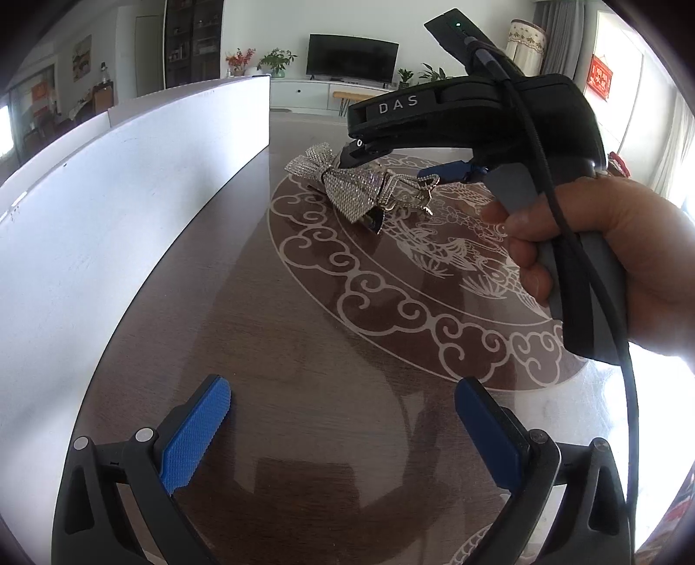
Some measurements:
Estimate how far from the lens the spot at (117, 319) is. Report lengths in centimeters.
Approximately 12.2 centimeters.
Could you estimate how much farther the spot at (406, 240) is from the camera than the spot at (190, 483), in centimeters?
11.8 centimeters behind.
Please tell me the depth of the spot at (460, 194) as seen from the camera. Report lengths in centimeters.
The camera is 27.7 centimeters from the spot at (460, 194).
